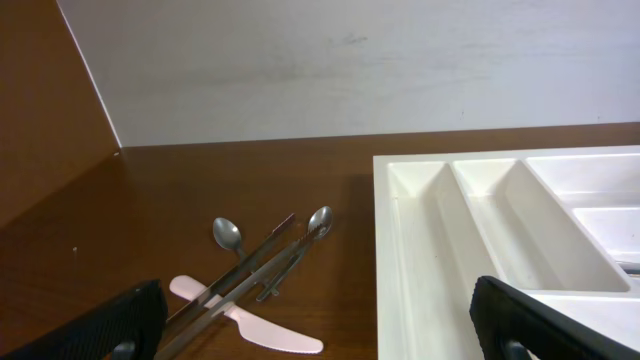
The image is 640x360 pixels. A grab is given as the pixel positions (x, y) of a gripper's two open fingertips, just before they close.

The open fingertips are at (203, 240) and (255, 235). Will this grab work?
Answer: Yes

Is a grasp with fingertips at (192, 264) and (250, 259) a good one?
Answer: No

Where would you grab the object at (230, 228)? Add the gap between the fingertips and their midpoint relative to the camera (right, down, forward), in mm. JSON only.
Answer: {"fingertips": [[200, 240], [258, 237]], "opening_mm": 69, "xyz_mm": [-107, 67, 375]}

